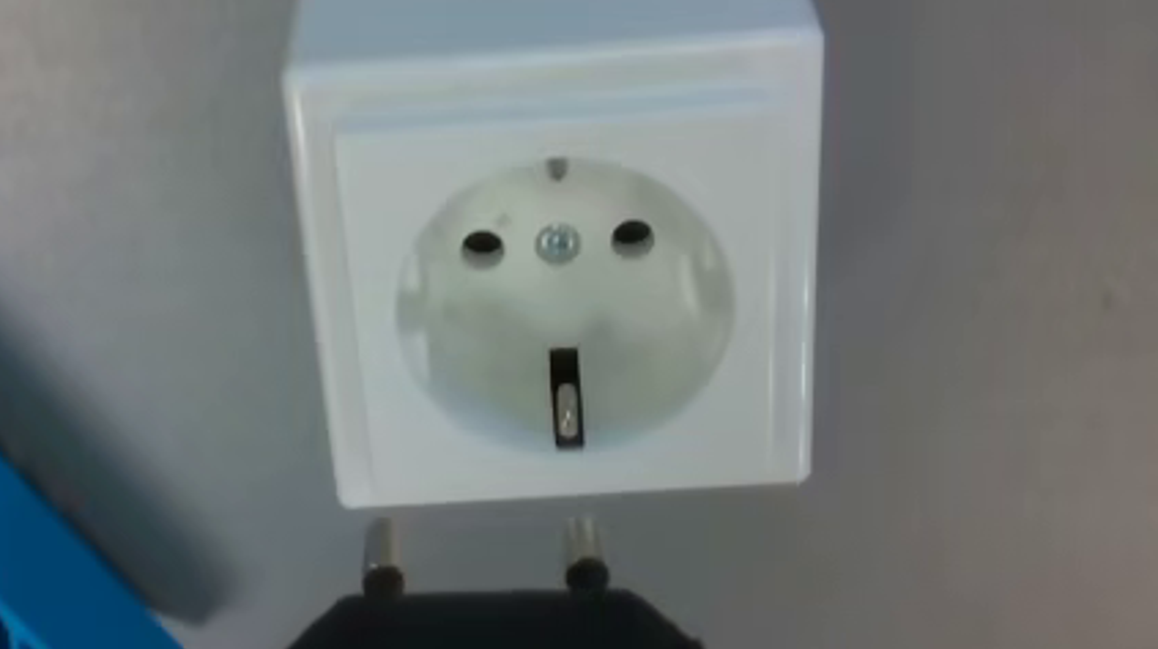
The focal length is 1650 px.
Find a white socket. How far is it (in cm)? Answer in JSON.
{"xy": [551, 121], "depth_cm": 18.6}
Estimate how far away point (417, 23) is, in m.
0.20
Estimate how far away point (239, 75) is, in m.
0.24
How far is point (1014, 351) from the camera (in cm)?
25.7
